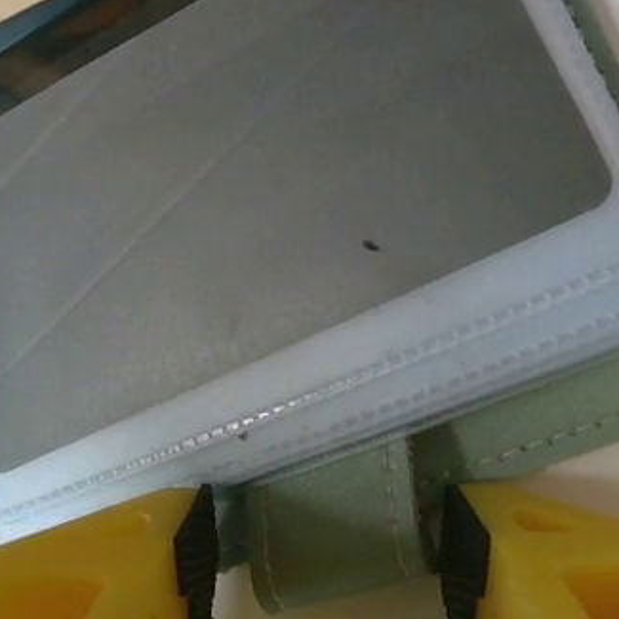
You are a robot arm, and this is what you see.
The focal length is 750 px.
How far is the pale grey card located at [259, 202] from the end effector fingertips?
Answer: Close to 4.1 centimeters.
